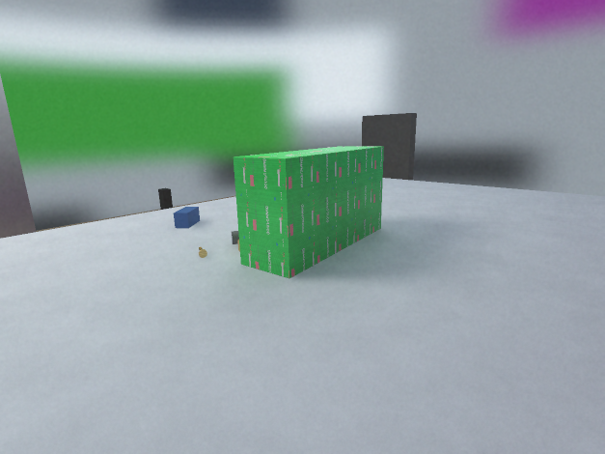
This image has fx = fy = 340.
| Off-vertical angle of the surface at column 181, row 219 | 0° |
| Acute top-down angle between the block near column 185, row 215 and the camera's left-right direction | 85° |
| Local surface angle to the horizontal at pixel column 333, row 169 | 90° |
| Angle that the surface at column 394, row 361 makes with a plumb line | 90° |
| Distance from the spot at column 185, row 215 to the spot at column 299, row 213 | 31.4 centimeters |
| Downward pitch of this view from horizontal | 16° |
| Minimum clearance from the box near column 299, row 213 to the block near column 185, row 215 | 21.9 centimeters |
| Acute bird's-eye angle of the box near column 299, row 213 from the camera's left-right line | 53° |
